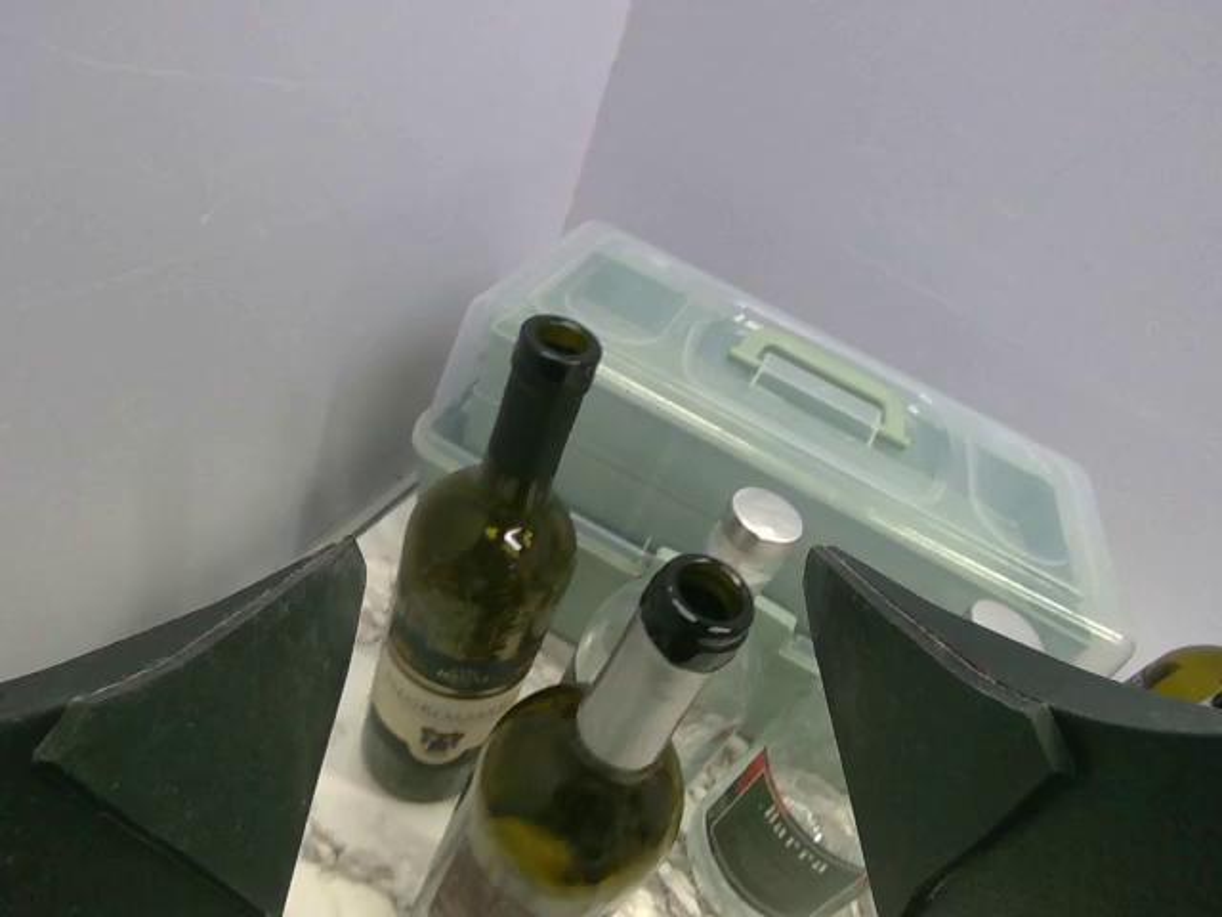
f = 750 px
Drawing a vertical line through the black cap seen at (697, 606), how many of the olive-green wine bottle seen at (489, 545) and the black cap seen at (697, 606) lie strictly to its left in the picture: one or none?
A) one
B) none
A
To bring the olive-green wine bottle seen at (489, 545) into the middle of the view after focusing on the black cap seen at (697, 606), should I tell the operator to pan right or left?
A) right
B) left
B
